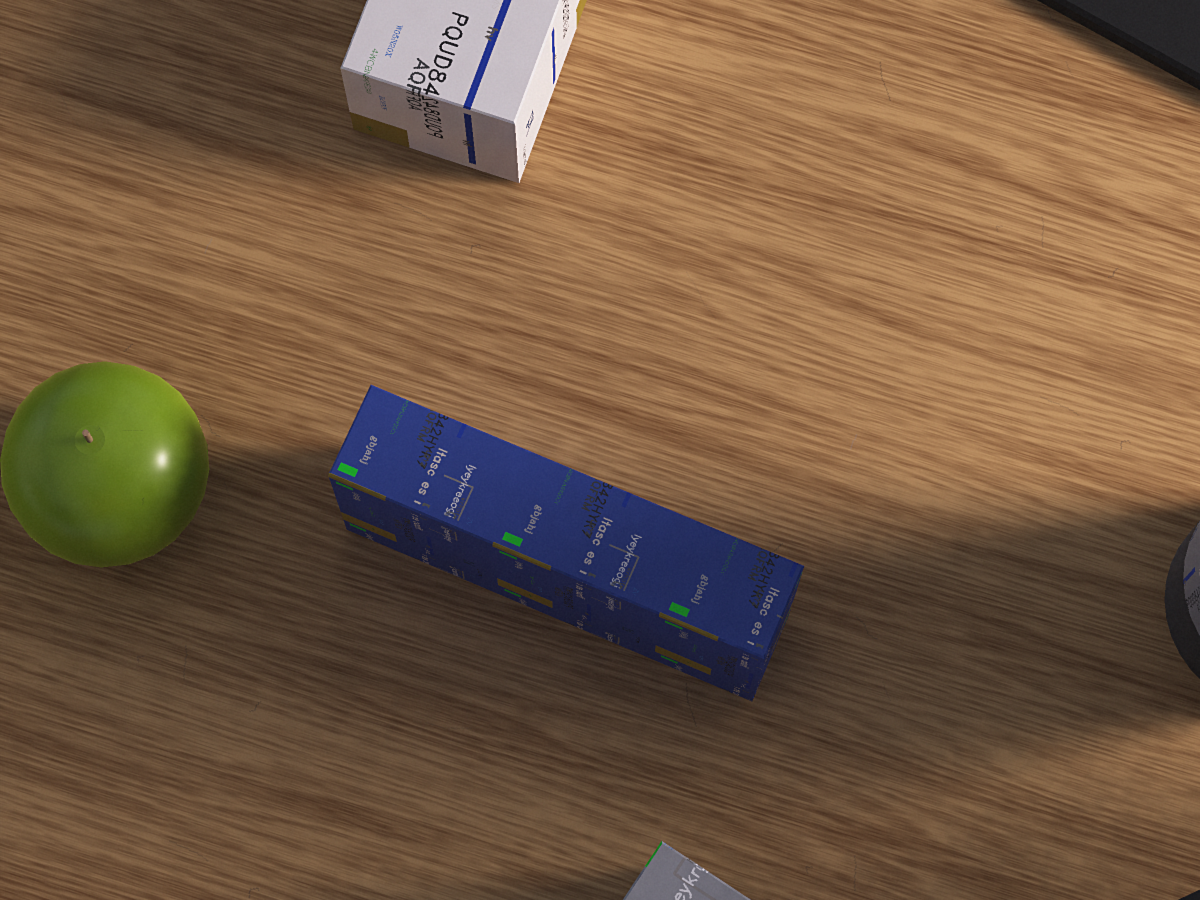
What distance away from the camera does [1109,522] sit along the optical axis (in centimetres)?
121.4

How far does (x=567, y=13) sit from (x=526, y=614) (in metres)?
0.248

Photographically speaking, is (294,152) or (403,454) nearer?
(403,454)

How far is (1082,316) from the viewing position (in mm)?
1236

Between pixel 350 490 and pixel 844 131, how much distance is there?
27.7 cm

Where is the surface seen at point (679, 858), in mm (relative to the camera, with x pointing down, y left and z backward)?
(151, -29, -1102)

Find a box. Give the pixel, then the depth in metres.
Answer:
[563, 542], 1.118 metres

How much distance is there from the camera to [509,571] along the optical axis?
1.152 meters

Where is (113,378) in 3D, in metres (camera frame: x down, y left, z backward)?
(-0.028, 0.189, -1.159)

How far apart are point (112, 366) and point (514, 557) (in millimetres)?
181

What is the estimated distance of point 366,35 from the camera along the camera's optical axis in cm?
119.3

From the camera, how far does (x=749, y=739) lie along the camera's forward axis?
1.190 meters

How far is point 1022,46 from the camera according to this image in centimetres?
126.7

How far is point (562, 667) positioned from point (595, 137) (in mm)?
227

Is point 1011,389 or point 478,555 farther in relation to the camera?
point 1011,389

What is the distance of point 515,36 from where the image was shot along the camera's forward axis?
1193mm

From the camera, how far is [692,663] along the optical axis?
3.843 ft

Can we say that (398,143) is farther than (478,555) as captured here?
Yes
